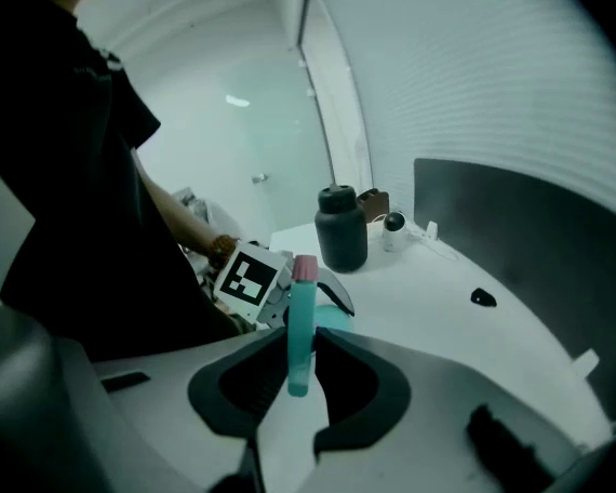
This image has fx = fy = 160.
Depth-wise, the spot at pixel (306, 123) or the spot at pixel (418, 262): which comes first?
Looks like the spot at pixel (418, 262).
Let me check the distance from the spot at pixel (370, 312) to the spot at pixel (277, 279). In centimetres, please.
I get 22.5 cm.
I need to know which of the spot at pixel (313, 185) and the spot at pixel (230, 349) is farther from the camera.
The spot at pixel (313, 185) sits farther back.
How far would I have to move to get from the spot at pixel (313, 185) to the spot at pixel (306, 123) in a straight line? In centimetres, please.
I get 62.1 cm.
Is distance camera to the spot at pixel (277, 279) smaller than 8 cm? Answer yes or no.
No
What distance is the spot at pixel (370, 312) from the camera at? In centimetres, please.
The camera is 31.1 cm from the spot at pixel (370, 312).
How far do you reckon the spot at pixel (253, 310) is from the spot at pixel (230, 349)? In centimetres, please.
Looks like 12.1 cm.
